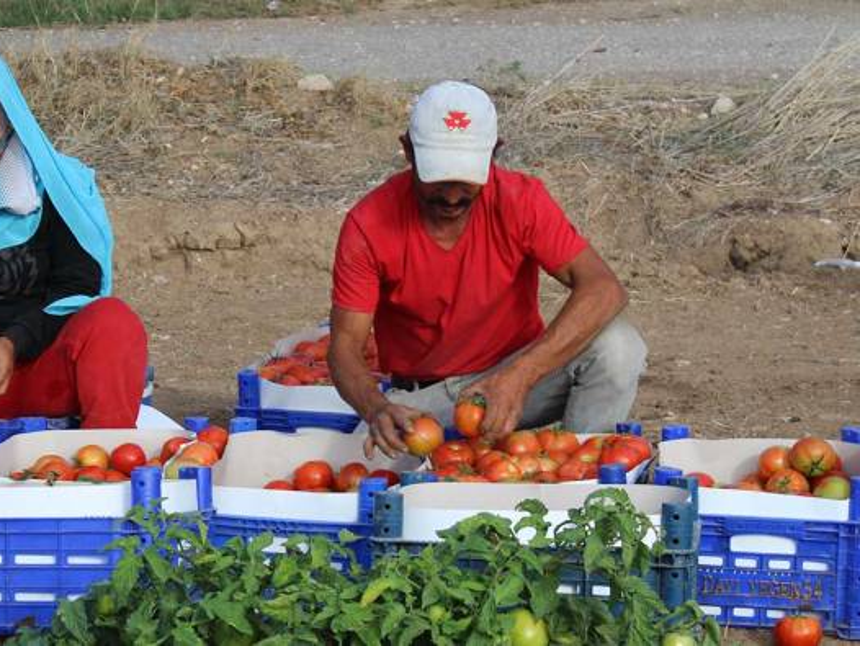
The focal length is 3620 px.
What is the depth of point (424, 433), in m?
9.16
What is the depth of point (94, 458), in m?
9.79
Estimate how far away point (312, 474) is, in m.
9.40
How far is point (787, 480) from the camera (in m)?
9.02
